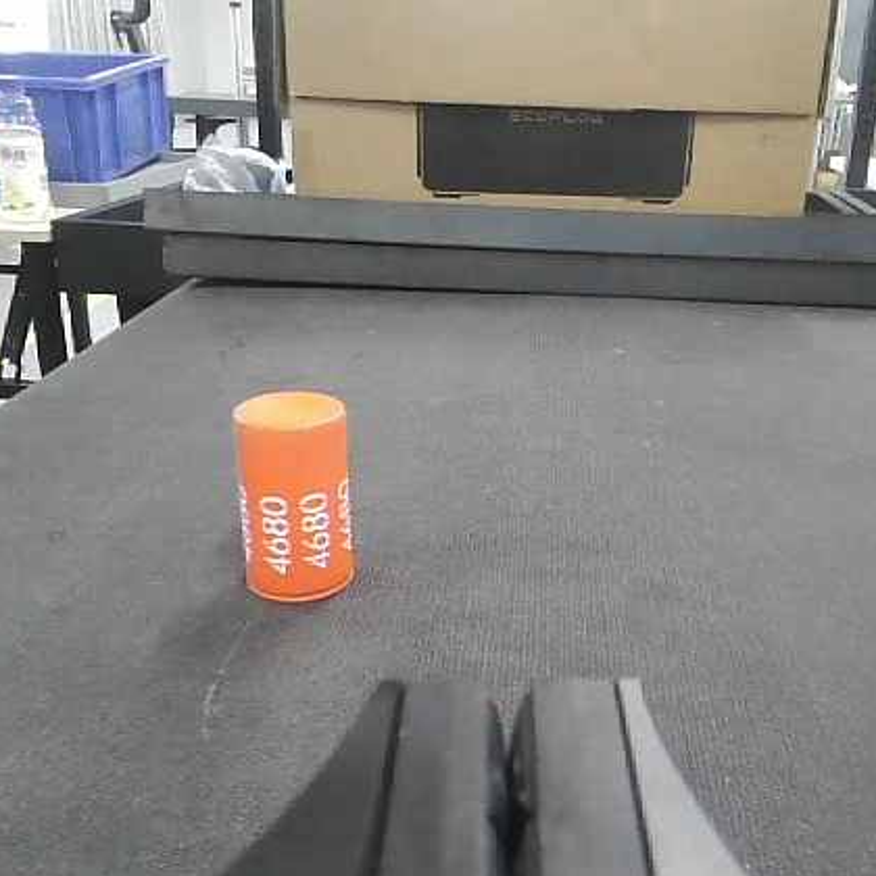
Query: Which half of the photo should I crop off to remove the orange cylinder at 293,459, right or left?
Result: Left
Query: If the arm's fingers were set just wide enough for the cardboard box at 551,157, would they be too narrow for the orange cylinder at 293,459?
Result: No
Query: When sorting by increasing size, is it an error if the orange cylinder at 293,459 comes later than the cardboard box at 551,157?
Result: Yes
